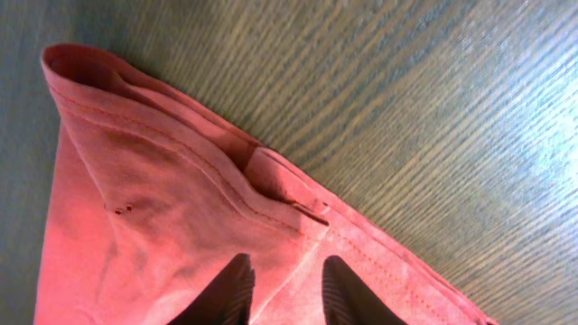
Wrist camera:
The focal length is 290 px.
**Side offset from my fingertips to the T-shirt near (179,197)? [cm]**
Roughly 5.1 centimeters left for the T-shirt near (179,197).

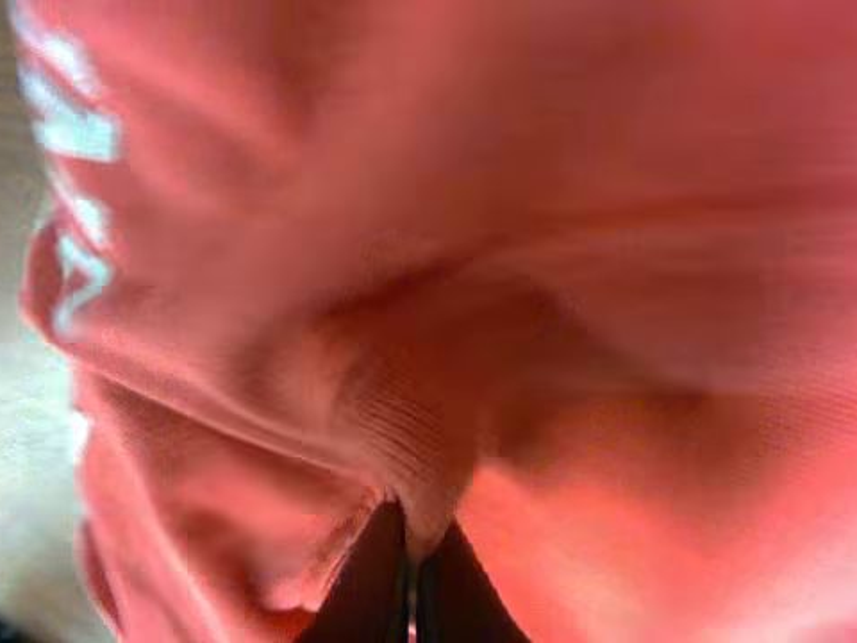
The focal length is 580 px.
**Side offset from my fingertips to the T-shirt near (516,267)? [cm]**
Roughly 2.2 centimeters right for the T-shirt near (516,267).

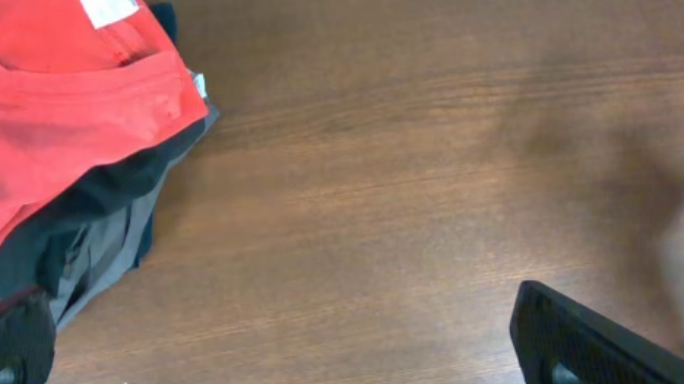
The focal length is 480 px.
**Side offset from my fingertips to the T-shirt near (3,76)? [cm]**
Roughly 17.9 centimeters left for the T-shirt near (3,76).

